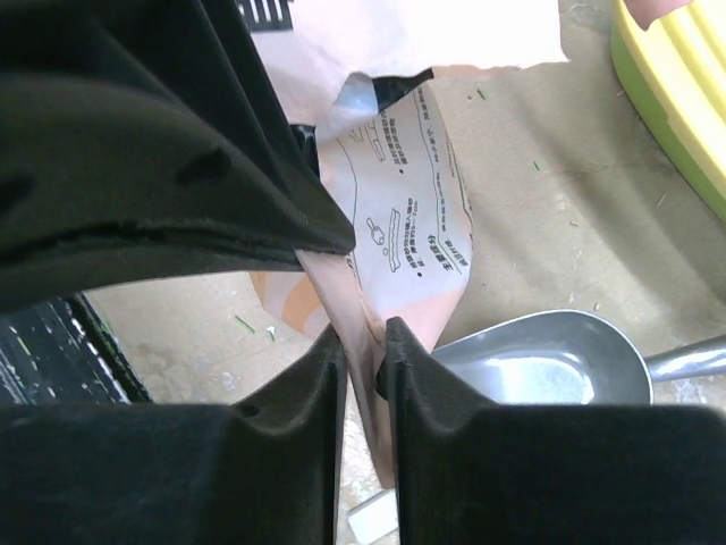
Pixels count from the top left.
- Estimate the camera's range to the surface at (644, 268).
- 27cm
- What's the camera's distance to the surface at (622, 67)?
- 24cm
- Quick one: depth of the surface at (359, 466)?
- 29cm
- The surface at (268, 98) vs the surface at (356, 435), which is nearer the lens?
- The surface at (268, 98)
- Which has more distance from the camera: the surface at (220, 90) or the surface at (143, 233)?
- The surface at (220, 90)
